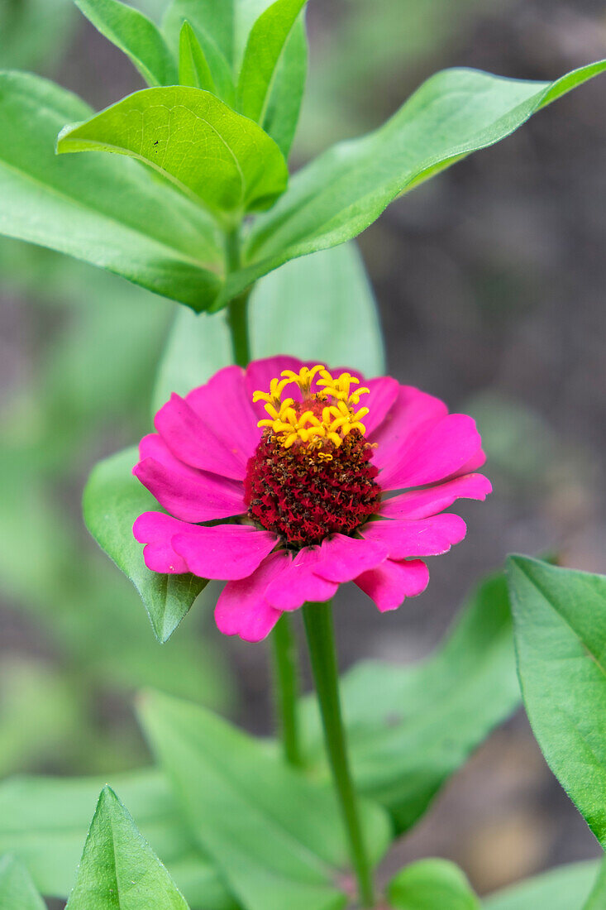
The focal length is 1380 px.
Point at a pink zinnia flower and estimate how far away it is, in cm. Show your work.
Position in the image: (305, 488)
Edge pixels: (138, 518), (479, 474)
Span in the image = √((479 − 138)² + (518 − 474)²) = 344 px
Physical span ≈ 5.2 cm
Distance = focal length × physical span / span in the image = 1380 × 5.2 / 344 = 20.9 cm
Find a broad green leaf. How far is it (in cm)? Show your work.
Position in the image: (426, 708)
Edge pixels: (356, 783), (509, 617)
Span in the image = √((509 − 356)² + (783 − 617)²) = 226 px
Physical span ≈ 4.4 cm
Distance = focal length × physical span / span in the image = 1380 × 4.4 / 226 = 26.9 cm
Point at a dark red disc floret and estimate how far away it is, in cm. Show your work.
Position in the image: (311, 488)
Edge pixels: (245, 491), (377, 484)
Span in the image = √((377 − 245)² + (491 − 484)²) = 132 px
Physical span ≈ 2.0 cm
Distance = focal length × physical span / span in the image = 1380 × 2.0 / 132 = 20.9 cm
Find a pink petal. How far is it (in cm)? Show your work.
Position in the image: (436, 497)
Edge pixels: (379, 513), (489, 482)
Span in the image = √((489 − 379)² + (513 − 482)²) = 114 px
Physical span ≈ 1.7 cm
Distance = focal length × physical span / span in the image = 1380 × 1.7 / 114 = 20.6 cm
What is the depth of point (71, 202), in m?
0.225
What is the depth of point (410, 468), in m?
0.211
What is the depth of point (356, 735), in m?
0.281
